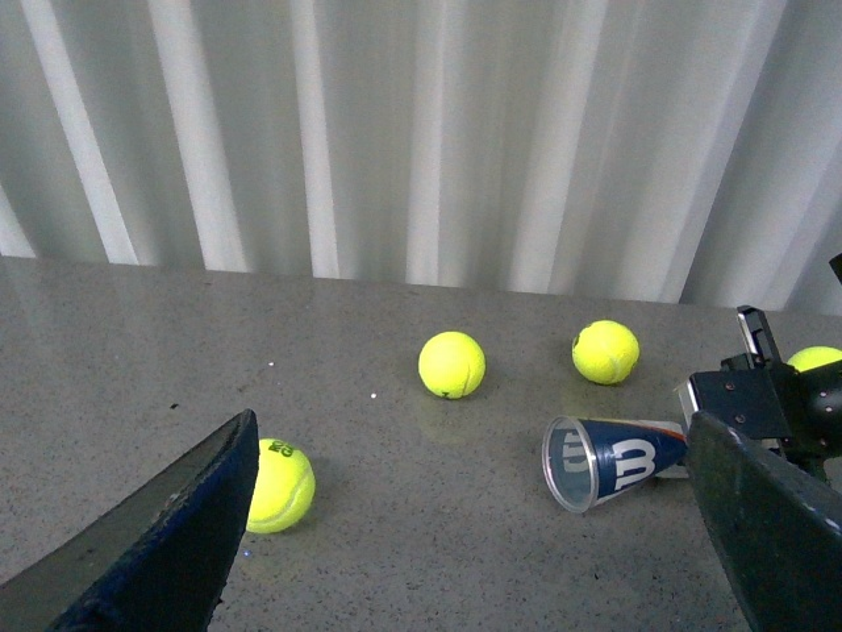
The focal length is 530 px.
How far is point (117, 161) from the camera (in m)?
0.665
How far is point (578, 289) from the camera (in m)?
0.754
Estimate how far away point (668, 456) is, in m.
0.391
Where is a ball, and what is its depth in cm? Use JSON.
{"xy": [451, 361], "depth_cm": 50.5}
